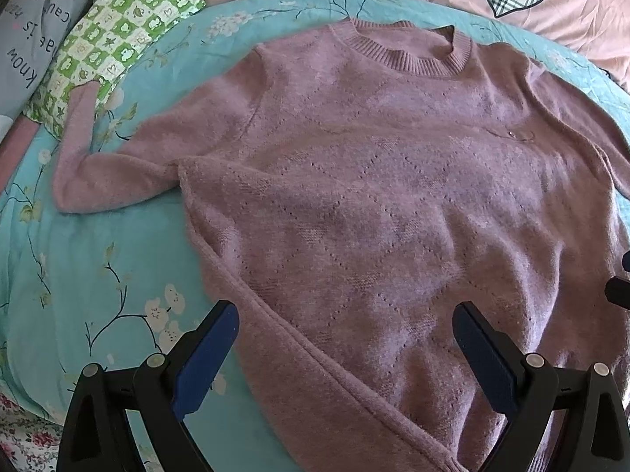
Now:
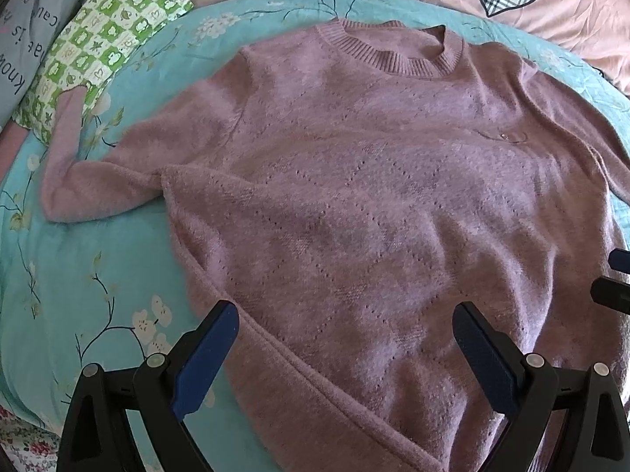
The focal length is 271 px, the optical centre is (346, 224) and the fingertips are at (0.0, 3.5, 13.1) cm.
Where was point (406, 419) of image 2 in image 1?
[417, 406]
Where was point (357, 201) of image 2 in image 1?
[370, 193]
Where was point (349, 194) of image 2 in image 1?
[362, 187]
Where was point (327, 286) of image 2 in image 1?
[340, 275]
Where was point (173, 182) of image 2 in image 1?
[190, 173]
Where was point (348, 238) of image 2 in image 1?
[361, 228]
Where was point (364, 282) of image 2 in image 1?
[376, 271]
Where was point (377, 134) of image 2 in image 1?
[389, 131]
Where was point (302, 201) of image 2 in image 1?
[318, 192]
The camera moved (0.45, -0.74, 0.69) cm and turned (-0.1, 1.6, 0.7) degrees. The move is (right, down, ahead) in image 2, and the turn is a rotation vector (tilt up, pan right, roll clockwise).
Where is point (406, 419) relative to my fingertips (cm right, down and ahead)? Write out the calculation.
Same point in image 1: (417, 406)
Lens distortion: too large to triangulate
Estimated depth ≈ 15.2 cm
Right of the camera ≈ 4.3 cm
Down from the camera ≈ 13.9 cm
Offset = (right, down, depth) − fingertips = (4.3, 13.9, 15.2) − (0.0, 3.5, 13.1) = (4.3, 10.4, 2.1) cm
Between the fingers? no
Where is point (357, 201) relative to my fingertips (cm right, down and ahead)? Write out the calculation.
Same point in image 1: (370, 193)
Lens distortion: small
Without the rotation = (370, 193) rotated by (0.1, -1.6, -0.7) degrees = (362, 192)
Disparity in y = 192 − 201 = -9 px, too small to triangulate
Estimated depth ≈ 20.7 cm
Right of the camera = (x − centre x) × depth ÷ focal length = (357 − 346) × 20.7 ÷ 271 = 0.8 cm
Down from the camera = (y − centre y) × depth ÷ focal length = (201 − 224) × 20.7 ÷ 271 = -1.8 cm
Offset = (right, down, depth) − fingertips = (0.8, -1.8, 20.7) − (0.0, 3.5, 13.1) = (0.8, -5.3, 7.6) cm
Between the fingers? no
